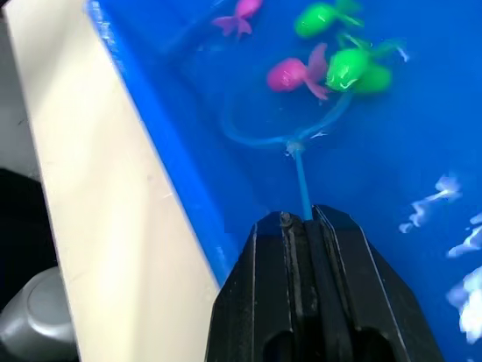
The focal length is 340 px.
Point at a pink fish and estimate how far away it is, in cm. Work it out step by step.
Location: (250, 3)
Opposite edges: (223, 33), (262, 1)
Span in pixels = √((262 - 223)² + (33 - 1)²) = 50 px
Real span ≈ 3.2 cm
Distance = focal length · real span / span in pixels = 340 · 3.2 / 50 = 21.8 cm
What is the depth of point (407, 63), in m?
0.159
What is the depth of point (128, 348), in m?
0.191
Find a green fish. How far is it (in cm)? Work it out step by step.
Location: (318, 17)
Opposite edges: (297, 18), (360, 5)
Span in pixels = √((360 - 297)² + (18 - 5)²) = 64 px
Real span ≈ 3.6 cm
Distance = focal length · real span / span in pixels = 340 · 3.6 / 64 = 19.1 cm
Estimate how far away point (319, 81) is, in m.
0.168
